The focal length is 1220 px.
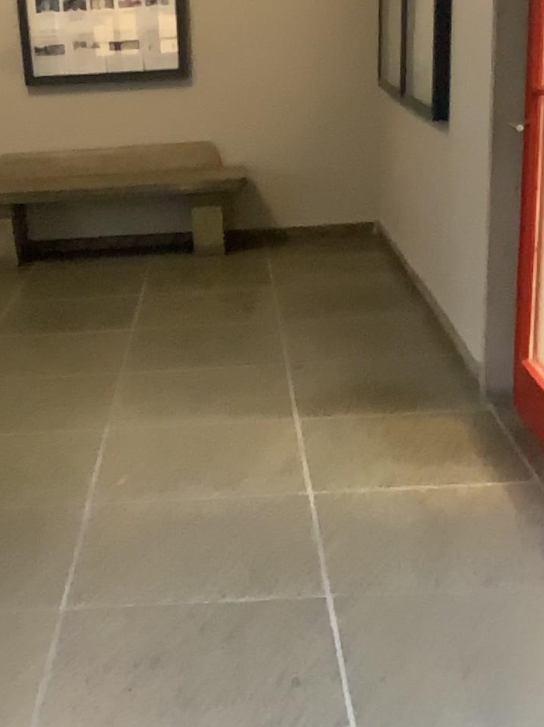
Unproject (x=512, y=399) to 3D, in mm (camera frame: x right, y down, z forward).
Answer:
(780, 116, 4035)

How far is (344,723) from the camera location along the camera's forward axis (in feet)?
8.42

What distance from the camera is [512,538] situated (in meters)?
3.39

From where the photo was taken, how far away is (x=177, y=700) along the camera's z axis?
8.78ft

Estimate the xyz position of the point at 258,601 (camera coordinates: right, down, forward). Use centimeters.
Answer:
(-4, 61, 310)

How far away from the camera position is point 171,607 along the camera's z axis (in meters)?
3.09

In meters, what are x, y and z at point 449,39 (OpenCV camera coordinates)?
(0.67, -1.23, 4.77)

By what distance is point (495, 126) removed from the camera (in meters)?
4.12

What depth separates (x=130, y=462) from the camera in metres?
4.04

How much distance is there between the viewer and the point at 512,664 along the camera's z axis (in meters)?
2.76

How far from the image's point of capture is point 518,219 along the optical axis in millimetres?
3887

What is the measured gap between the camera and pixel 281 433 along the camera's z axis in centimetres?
424
